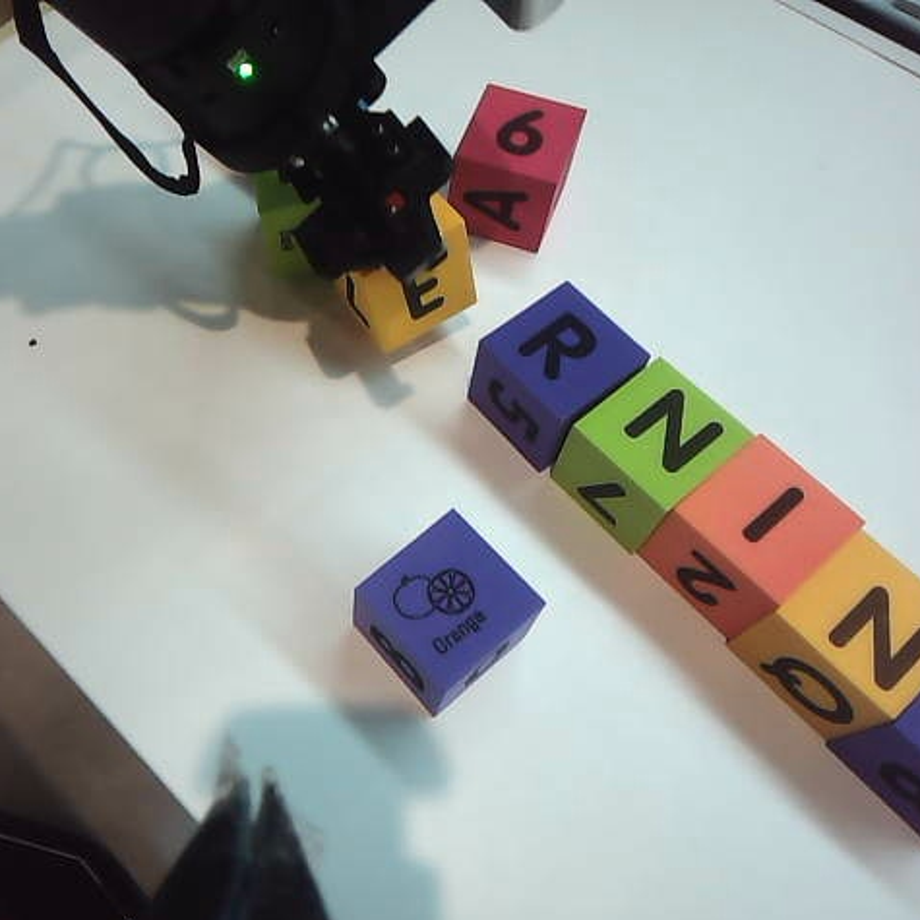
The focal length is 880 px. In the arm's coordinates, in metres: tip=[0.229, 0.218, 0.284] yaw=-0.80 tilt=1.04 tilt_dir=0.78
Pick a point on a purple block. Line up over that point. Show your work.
Purple block: at (446, 605)
Spot straight below the gripper: (326, 900)
Offset right in the picture ≈ 0.045 m
Offset up in the picture ≈ 0.096 m
Picture right, in the arm's axes = (cos(yaw), sin(yaw)) = (cos(-0.80), sin(-0.80)) = (0.697, -0.717)
Picture up, in the arm's axes = (-sin(yaw), cos(yaw)) = (0.717, 0.697)
Move = offset right · picture right + offset up · picture up = 0.045 · (0.697, -0.717) + 0.096 · (0.717, 0.697) = (0.100, 0.035) m
New position = tip + move = (0.229, 0.218) + (0.100, 0.035) = (0.329, 0.253) m
Length of the move = √(0.100² + 0.035²) = 0.106 m
Already lined up (within 0.02 m)? 0.106 ≥ 0.02, so no
